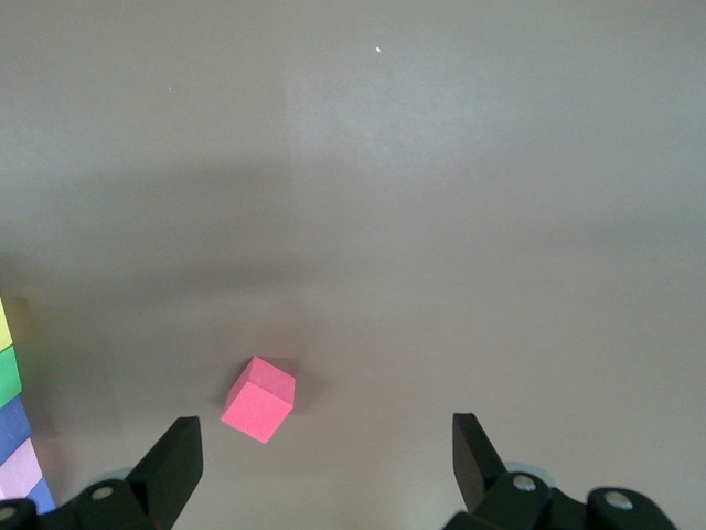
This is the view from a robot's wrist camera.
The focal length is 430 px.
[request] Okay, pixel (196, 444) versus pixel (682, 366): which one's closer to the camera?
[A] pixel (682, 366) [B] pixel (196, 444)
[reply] [B] pixel (196, 444)
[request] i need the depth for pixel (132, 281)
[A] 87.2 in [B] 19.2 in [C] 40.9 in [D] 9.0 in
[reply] [B] 19.2 in
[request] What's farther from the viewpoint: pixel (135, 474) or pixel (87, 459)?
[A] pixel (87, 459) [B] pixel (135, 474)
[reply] [A] pixel (87, 459)
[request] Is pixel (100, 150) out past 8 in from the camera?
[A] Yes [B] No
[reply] [A] Yes
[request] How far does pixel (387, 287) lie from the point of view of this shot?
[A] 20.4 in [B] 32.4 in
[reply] [A] 20.4 in
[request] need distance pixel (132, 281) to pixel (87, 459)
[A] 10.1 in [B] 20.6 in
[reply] [A] 10.1 in
